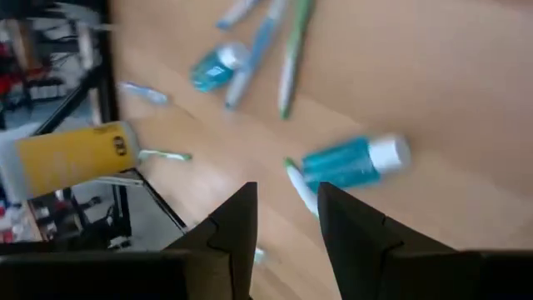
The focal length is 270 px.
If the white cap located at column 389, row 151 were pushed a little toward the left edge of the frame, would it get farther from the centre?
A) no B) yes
A
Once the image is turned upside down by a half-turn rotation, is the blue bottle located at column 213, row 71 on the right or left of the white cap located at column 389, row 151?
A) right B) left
A
